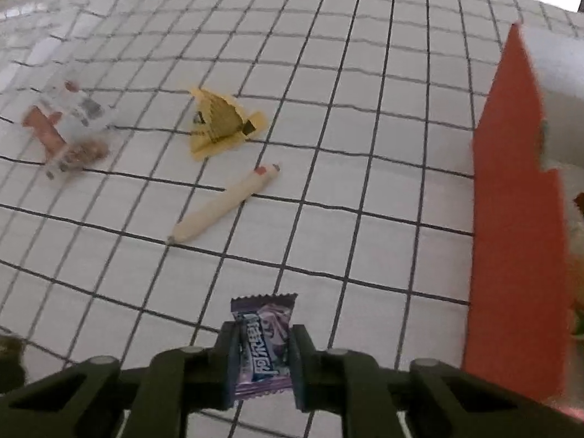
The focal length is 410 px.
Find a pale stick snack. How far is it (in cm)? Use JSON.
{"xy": [224, 204], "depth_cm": 26.8}
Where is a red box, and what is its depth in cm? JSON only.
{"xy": [517, 259], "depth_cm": 15.7}
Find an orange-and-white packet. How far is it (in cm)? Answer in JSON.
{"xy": [69, 131], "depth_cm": 30.1}
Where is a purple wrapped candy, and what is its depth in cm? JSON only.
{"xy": [262, 347], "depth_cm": 13.1}
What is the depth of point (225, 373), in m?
0.095
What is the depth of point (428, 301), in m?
0.222
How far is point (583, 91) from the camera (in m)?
0.195
